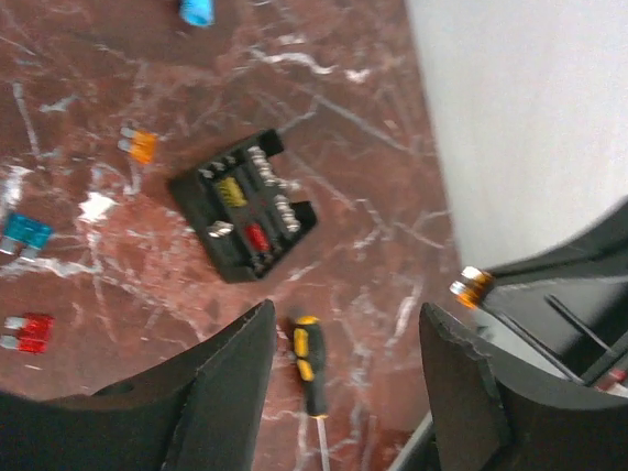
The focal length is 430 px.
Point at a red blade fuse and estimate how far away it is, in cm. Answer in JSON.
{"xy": [33, 328], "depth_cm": 20.7}
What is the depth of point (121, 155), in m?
0.254
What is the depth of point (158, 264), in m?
0.267
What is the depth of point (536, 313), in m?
0.198
